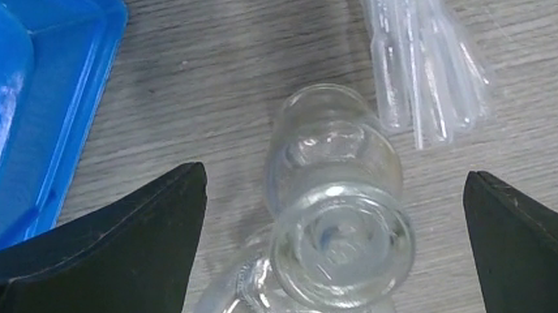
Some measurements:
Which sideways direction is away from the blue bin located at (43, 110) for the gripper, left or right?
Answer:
right
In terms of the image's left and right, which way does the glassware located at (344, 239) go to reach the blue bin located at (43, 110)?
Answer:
left
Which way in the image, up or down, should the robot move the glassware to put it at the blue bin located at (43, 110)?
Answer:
up
